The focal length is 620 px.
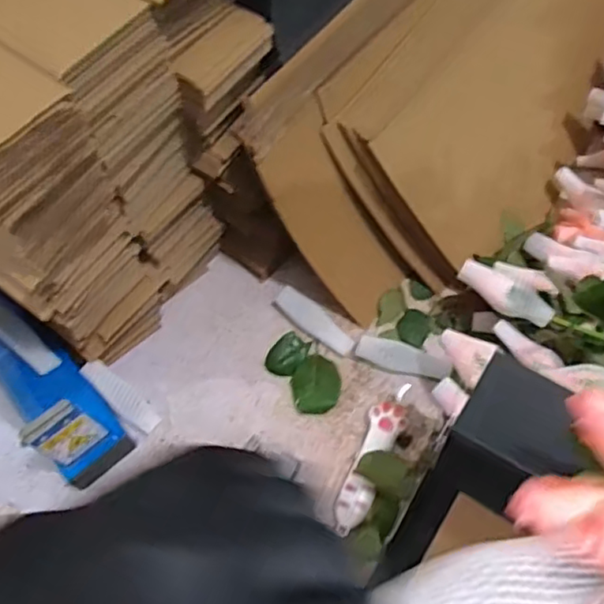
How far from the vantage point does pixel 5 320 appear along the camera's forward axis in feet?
1.921

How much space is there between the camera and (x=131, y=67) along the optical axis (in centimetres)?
42.2

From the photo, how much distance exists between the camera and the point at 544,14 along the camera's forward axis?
24.11 inches

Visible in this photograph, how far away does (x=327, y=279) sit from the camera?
1.921 feet

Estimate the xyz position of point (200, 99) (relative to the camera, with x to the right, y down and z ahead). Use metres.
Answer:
(-0.074, -0.150, 0.457)

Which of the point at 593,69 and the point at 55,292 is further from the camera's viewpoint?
the point at 593,69

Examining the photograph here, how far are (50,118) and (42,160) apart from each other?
0.087 ft

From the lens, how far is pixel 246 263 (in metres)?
0.645

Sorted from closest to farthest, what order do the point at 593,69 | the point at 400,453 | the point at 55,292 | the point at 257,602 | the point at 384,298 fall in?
1. the point at 257,602
2. the point at 55,292
3. the point at 400,453
4. the point at 384,298
5. the point at 593,69

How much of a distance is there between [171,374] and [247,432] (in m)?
0.097

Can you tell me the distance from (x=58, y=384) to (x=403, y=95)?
1.359ft

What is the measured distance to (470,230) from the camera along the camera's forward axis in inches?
23.36

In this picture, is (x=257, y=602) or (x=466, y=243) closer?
(x=257, y=602)

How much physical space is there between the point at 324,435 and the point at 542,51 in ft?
1.451

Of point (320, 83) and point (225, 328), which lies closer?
point (320, 83)

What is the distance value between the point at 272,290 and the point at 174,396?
144mm

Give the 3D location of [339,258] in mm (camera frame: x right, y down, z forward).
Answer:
(36, -41, 582)

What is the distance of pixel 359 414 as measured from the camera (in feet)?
1.886

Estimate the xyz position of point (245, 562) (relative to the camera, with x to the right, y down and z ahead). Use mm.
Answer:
(-14, 64, 157)

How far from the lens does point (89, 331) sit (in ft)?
1.838

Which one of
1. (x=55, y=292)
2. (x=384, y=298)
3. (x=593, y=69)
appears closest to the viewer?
(x=55, y=292)

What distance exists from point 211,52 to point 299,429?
33.1cm

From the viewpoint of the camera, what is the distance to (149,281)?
0.589m
